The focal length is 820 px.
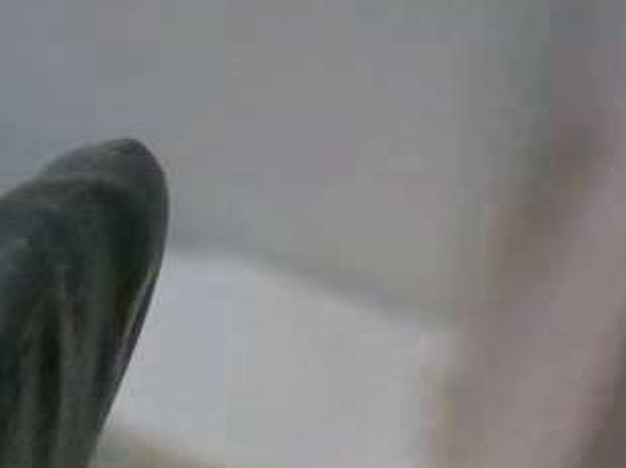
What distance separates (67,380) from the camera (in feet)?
0.25

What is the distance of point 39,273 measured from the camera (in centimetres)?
6.9

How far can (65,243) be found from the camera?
0.243ft

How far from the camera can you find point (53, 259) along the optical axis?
7.1 centimetres

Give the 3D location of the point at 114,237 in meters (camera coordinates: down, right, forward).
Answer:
(0.000, -0.020, 0.083)

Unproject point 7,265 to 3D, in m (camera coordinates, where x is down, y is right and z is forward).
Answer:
(0.002, -0.025, 0.069)

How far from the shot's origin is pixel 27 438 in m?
0.07

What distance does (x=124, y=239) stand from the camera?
0.281 feet

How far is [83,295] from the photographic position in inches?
2.98

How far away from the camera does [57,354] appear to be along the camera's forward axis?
72 mm

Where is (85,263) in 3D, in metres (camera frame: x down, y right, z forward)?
(0.002, -0.021, 0.076)

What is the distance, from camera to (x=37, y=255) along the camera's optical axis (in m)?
0.07
